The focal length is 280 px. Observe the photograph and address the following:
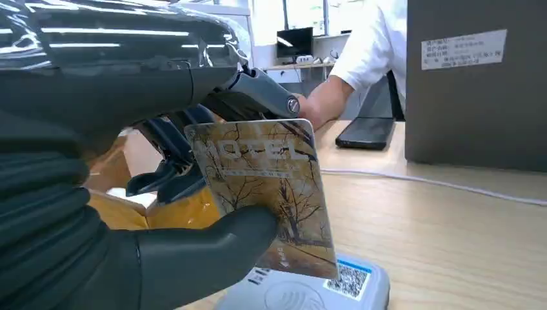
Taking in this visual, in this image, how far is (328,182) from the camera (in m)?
0.34
